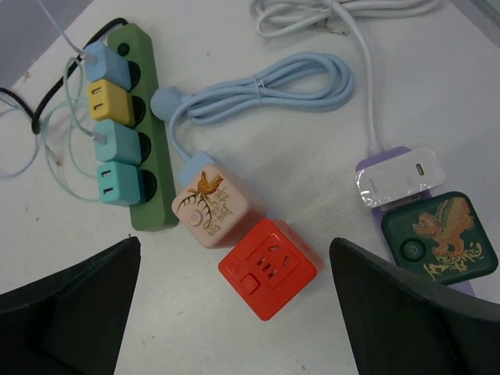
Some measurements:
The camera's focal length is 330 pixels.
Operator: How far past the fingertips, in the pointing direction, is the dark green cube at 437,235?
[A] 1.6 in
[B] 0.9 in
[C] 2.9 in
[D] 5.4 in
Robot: A
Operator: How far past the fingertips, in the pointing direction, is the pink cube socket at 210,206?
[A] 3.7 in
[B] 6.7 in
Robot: A
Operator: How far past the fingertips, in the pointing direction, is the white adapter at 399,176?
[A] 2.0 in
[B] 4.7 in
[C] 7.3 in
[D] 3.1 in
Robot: D
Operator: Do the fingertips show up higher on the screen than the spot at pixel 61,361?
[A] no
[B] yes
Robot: B
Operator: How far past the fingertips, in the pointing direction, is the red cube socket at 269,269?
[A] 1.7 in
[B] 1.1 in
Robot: A
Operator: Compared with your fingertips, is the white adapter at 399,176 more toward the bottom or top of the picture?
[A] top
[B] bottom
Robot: A
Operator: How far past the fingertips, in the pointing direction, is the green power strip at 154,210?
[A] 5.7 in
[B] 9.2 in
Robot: A
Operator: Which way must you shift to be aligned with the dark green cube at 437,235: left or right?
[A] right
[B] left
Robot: A
